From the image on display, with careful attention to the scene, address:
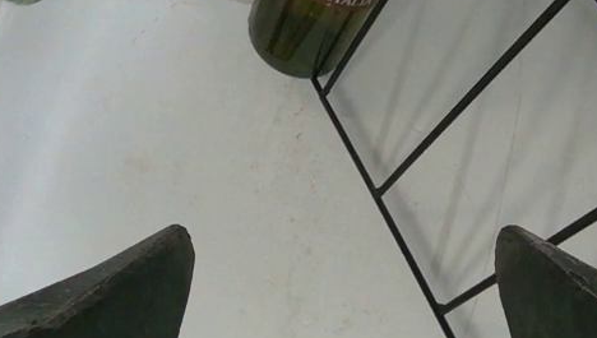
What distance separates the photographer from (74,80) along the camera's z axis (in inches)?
19.61

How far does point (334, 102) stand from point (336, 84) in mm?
14

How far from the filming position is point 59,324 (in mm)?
87

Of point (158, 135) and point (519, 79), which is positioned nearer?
point (519, 79)

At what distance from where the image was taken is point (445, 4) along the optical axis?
39.7 cm

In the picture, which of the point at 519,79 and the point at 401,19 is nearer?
the point at 519,79

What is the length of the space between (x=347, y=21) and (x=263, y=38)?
0.209ft

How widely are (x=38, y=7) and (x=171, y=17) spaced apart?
0.152 m

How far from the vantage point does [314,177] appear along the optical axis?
1.292 feet

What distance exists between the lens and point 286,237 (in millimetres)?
388

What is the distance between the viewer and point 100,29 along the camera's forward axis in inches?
19.89

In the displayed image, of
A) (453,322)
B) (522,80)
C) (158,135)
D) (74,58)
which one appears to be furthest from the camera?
(74,58)

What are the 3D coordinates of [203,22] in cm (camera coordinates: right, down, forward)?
(-7.8, -12.3, 46.8)

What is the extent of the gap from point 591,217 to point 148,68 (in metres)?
0.367

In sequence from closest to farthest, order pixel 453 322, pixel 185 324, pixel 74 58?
pixel 453 322, pixel 185 324, pixel 74 58

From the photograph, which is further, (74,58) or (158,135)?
(74,58)

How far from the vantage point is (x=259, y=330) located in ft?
1.232

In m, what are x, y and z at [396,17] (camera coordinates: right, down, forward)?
(0.074, -0.114, 0.408)

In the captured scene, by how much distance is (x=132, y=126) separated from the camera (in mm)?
462

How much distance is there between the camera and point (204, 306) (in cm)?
39.4

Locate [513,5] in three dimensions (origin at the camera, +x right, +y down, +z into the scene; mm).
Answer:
(153, -116, 378)

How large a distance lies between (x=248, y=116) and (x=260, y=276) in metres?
0.122

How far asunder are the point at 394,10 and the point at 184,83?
0.585ft
